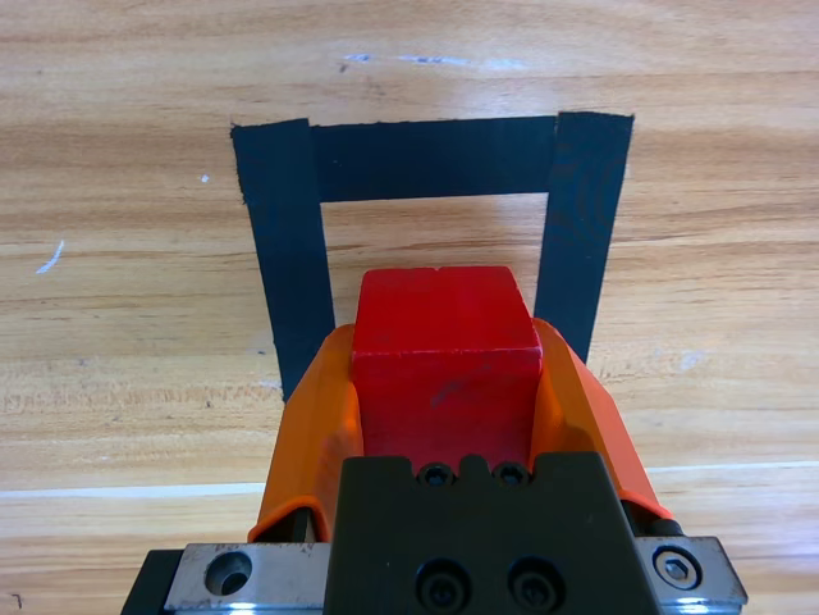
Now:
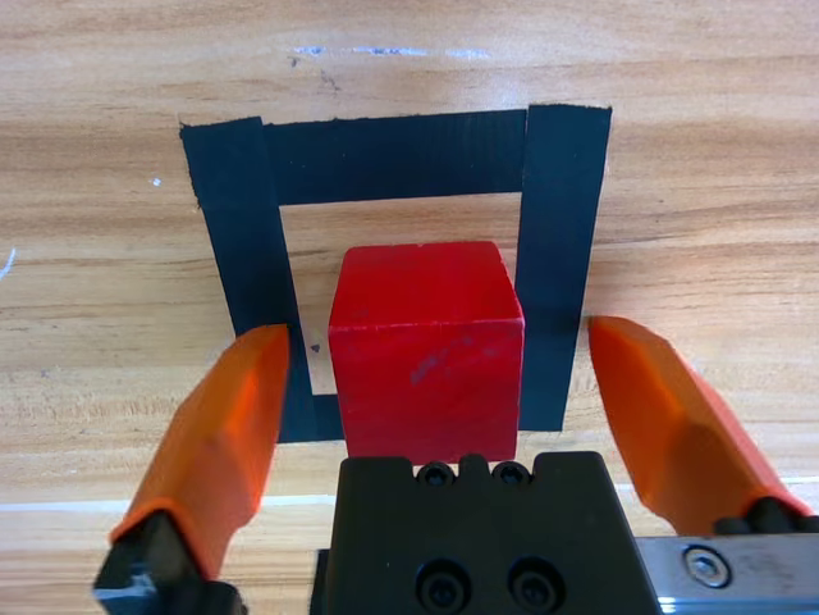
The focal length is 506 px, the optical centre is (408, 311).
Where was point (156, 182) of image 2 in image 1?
[205, 179]
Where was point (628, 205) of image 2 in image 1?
[646, 206]
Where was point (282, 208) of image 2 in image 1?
[323, 205]
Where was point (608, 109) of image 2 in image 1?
[631, 117]
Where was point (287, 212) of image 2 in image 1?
[327, 208]
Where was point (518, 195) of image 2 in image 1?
[545, 195]
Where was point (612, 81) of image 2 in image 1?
[635, 91]
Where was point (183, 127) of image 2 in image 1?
[234, 127]
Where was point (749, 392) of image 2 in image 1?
[749, 382]
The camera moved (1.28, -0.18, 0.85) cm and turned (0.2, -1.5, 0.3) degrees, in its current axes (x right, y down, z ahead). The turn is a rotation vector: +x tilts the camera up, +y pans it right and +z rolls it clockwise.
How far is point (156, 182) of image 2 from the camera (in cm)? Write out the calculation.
Match in image 1: (205, 179)
Lens distortion: small
Corrected for the turn = (205, 179) rotated by (-0.2, 1.5, -0.3) degrees = (220, 183)
Parallax in x = 220 - 156 = 64 px
Pixels from centre = 220 - 408 = -188 px
Depth = (focal length * move right - pixels from centre * move ahead) / parallax = (506 * 1.28 - (-188) * 0.85) / 64 = (647.68 - (-159.8)) / 64 = 807.48 / 64 = 12.6 cm
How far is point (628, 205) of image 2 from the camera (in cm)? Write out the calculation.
Match in image 1: (646, 206)
Lens distortion: small
Corrected for the turn = (646, 206) rotated by (-0.2, 1.5, -0.3) degrees = (662, 205)
Parallax in x = 662 - 628 = 34 px
Pixels from centre = 662 - 408 = 254 px
Depth = (focal length * move right - pixels from centre * move ahead) / parallax = (506 * 1.28 - 254 * 0.85) / 34 = (647.68 - 215.9) / 34 = 431.78 / 34 = 12.7 cm
